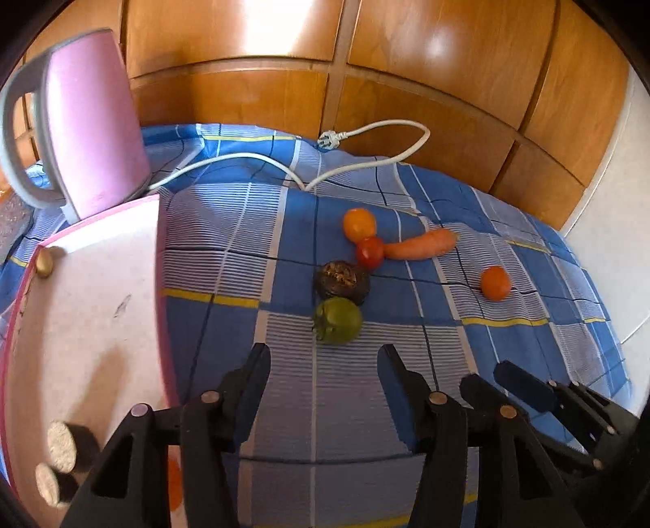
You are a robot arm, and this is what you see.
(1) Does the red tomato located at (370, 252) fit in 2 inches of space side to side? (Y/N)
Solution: Y
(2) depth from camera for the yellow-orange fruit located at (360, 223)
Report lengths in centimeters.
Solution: 23.1 centimeters
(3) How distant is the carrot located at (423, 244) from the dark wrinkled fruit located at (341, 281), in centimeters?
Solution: 11.0 centimeters
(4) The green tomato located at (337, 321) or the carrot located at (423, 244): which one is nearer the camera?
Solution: the green tomato
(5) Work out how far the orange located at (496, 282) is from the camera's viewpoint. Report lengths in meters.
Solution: 0.217 meters
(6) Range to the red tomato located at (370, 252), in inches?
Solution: 8.5 inches
